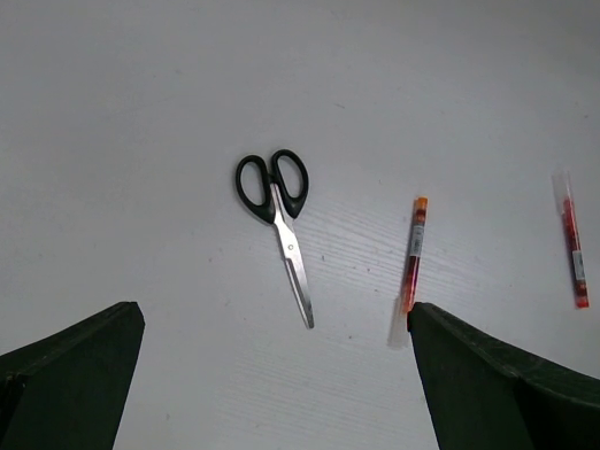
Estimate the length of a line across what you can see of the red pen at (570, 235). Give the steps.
Real size ≈ 14.2 cm
Opposite edges: (560, 171), (582, 306)
Apparent size = √((582 − 560)² + (306 − 171)²) = 137 px
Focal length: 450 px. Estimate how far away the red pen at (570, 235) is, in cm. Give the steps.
Distance = focal length × real size / apparent size = 450 × 14.2 / 137 = 46.6 cm
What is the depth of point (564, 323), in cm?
44.2
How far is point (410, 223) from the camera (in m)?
0.420
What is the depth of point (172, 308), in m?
0.361
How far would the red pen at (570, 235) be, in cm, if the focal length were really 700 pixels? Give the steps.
Distance = focal length × real size / apparent size = 700 × 14.2 / 137 = 72.6 cm
